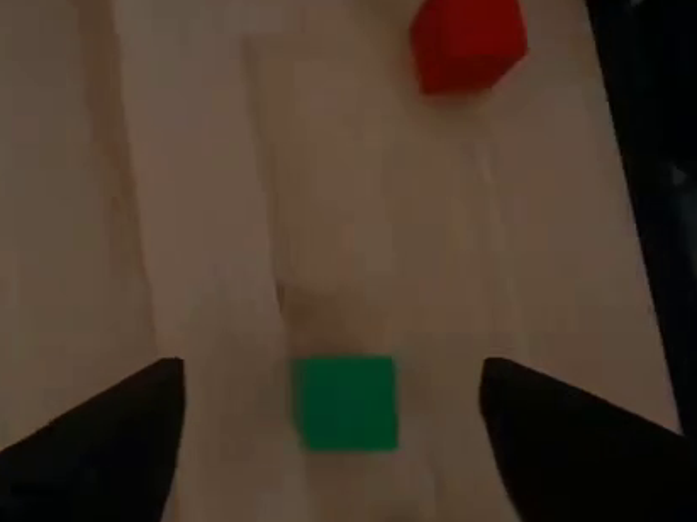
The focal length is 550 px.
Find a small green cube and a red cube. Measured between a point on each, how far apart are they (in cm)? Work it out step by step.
Small green cube: pixel (346, 400), depth ≈ 17.2 cm
Red cube: pixel (467, 34), depth ≈ 19.1 cm
Gap in the image plane ≈ 13.2 cm
Depth gap = 19.1 - 17.2 = 1.9 cm
Straight-line distance = sqrt(gap in the image plane^2 + depth gap^2) = sqrt(13.2^2 + 1.9^2) = 13.3 cm
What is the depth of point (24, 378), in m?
0.191
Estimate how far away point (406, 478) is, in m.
0.202
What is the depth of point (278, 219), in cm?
20.6
